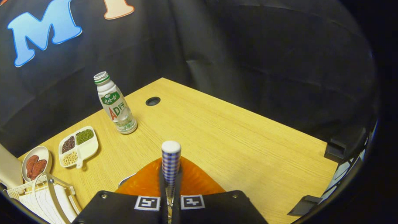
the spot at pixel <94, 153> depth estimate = 28 centimetres
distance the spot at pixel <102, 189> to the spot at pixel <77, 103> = 49 centimetres
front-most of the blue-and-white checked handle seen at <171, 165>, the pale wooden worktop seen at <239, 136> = the blue-and-white checked handle
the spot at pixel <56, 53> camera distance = 31 centimetres
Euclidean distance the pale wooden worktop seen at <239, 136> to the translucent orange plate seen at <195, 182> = 24 centimetres
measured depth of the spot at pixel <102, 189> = 21 centimetres
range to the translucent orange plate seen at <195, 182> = 10 centimetres
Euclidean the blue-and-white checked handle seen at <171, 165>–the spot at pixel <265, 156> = 24 centimetres
